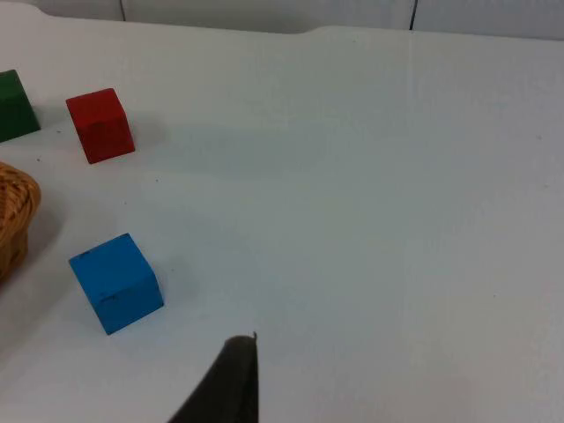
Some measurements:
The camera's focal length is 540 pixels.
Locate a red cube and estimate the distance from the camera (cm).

[100, 124], 52.3 centimetres

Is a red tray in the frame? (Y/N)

N

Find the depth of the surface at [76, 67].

66.2 centimetres

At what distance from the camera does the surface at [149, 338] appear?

42.5 centimetres

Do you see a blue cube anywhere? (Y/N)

Y

